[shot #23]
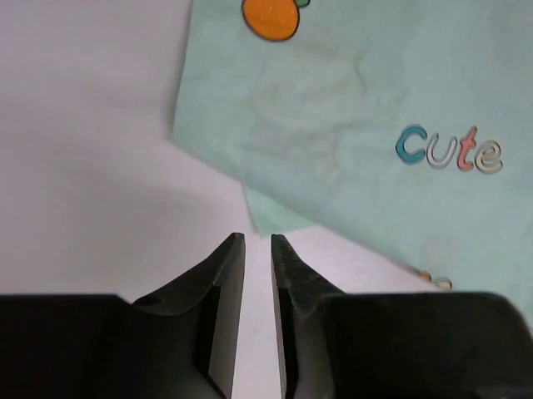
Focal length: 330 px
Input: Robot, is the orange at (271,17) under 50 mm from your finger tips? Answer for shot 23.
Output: no
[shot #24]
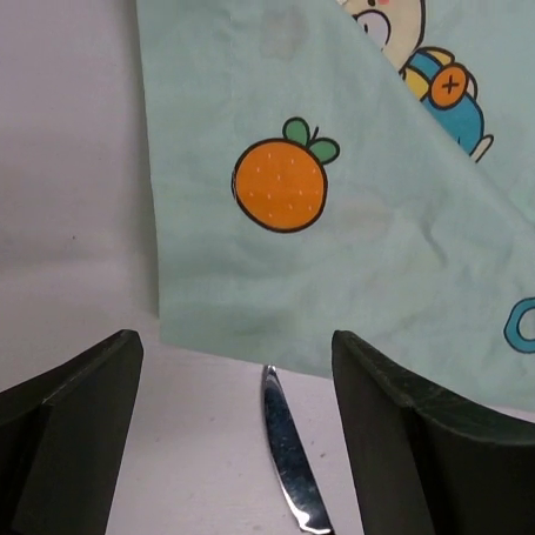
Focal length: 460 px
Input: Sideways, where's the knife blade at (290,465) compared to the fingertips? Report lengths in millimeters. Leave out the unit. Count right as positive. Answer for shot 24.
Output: 26
